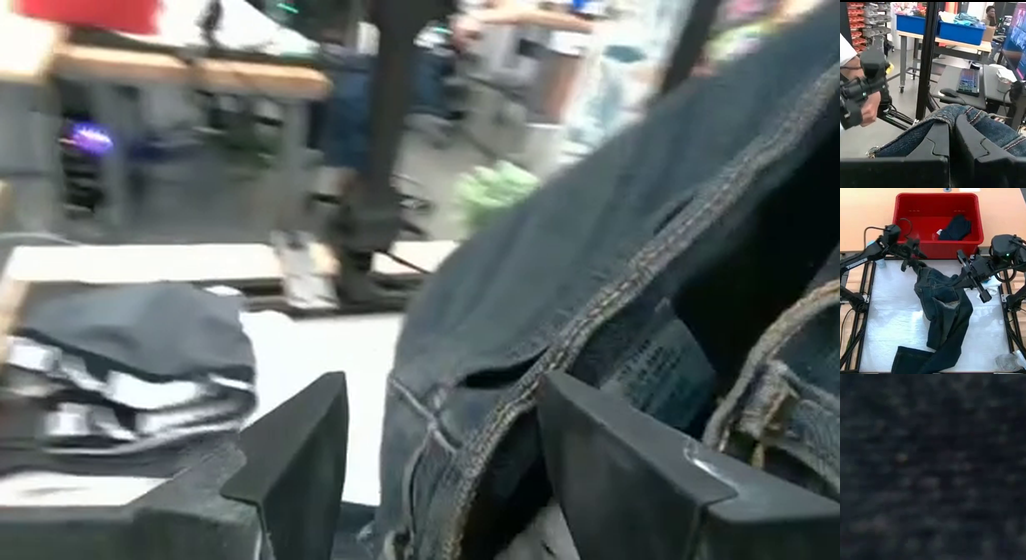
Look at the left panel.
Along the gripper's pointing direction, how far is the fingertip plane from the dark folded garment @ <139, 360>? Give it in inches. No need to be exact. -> 12 inches
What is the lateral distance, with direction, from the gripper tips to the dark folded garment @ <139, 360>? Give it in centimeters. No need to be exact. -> left: 22 centimeters
